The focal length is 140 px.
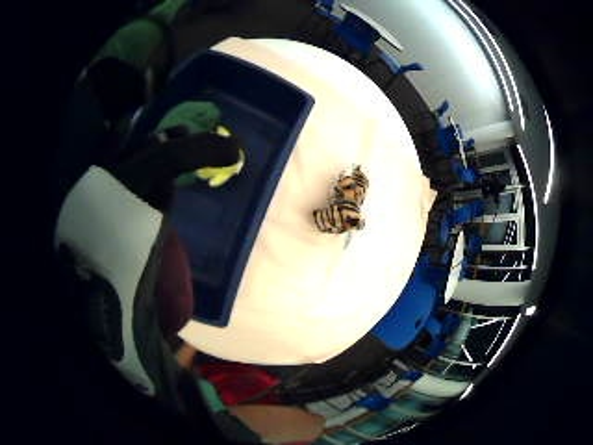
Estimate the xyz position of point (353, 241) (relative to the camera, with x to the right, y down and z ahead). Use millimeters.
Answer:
(149, 80, 383)

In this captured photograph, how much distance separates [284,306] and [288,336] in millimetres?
102

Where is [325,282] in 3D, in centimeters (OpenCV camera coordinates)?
(6.4, 18.1, 34.4)

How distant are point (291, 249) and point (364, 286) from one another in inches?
12.55

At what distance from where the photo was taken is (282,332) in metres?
0.280

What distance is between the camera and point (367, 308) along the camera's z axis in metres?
0.440

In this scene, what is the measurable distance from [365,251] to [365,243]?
2.5 centimetres

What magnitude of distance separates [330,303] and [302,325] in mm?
101

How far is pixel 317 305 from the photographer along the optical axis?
33.5cm

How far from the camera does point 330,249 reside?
34.5 cm

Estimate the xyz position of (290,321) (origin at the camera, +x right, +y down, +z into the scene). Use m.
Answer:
(-0.027, 0.267, 0.292)

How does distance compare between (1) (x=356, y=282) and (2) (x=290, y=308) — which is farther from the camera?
(1) (x=356, y=282)

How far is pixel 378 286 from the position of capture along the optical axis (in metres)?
0.462

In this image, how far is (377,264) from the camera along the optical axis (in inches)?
17.49

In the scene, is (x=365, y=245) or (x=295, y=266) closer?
(x=295, y=266)

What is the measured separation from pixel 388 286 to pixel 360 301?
0.182 metres

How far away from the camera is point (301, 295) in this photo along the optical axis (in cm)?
31.0

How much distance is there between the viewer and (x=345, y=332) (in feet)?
1.283

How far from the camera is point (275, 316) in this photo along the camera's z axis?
27.4 cm

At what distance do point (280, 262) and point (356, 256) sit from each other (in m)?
0.240
